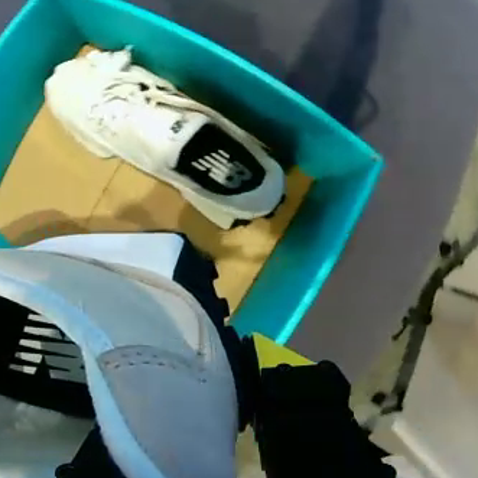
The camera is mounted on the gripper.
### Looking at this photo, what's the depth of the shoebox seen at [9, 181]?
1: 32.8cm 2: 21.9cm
1

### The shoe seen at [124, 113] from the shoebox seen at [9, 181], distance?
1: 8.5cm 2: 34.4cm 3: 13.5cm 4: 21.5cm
4

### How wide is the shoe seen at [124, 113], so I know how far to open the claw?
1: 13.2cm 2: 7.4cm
2

